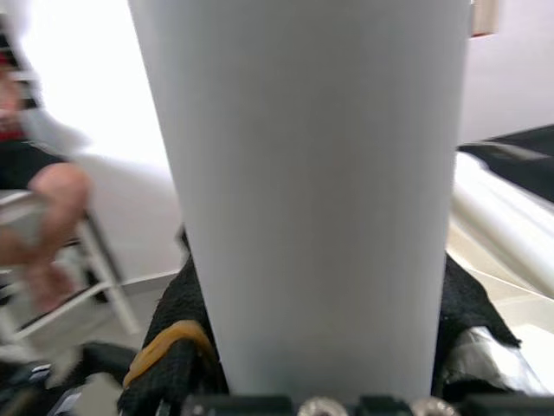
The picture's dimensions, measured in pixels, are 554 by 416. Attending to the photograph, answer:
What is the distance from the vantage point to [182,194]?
2.42 inches

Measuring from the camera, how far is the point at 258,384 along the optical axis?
0.209 ft

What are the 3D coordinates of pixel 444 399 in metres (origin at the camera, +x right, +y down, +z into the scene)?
(0.032, 0.037, 0.067)

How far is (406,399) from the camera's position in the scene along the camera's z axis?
0.215 feet

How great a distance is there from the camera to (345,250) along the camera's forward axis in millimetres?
55

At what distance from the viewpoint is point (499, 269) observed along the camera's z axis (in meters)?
0.334

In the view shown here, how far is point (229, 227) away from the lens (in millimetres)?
57

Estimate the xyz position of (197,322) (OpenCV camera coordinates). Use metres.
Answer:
(-0.015, 0.023, 0.066)

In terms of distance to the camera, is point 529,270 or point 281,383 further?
point 529,270

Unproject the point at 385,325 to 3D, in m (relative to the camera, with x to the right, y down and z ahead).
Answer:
(0.019, 0.022, 0.062)

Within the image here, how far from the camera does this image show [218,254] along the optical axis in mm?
61

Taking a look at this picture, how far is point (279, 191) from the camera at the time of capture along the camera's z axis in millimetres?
52

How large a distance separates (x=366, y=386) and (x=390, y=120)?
48 millimetres

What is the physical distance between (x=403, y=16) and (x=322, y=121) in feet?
0.052

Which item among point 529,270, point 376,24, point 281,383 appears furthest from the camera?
point 529,270

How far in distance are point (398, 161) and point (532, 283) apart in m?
0.341

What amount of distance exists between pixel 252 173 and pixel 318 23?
0.070ft

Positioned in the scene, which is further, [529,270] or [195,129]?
[529,270]

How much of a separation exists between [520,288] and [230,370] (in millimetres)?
330

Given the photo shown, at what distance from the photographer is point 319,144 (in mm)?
48

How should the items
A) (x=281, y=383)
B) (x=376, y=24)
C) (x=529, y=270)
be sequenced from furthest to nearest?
(x=529, y=270) → (x=281, y=383) → (x=376, y=24)
